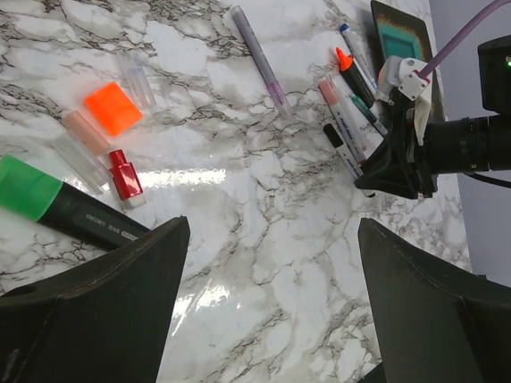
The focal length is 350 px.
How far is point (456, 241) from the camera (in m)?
0.71
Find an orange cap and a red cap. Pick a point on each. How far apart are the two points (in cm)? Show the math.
Orange cap: pixel (112, 107), depth ~ 23.7 cm
Red cap: pixel (126, 179), depth ~ 23.9 cm
Offset in the image plane ~ 5.0 cm
Depth offset = 23.9 - 23.7 = 0.2 cm
Straight-line distance = sqrt(offset in the image plane**2 + depth offset**2) = sqrt(5.0**2 + 0.2**2) = 5.0 cm
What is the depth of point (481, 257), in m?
0.78
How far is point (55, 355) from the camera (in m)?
0.07
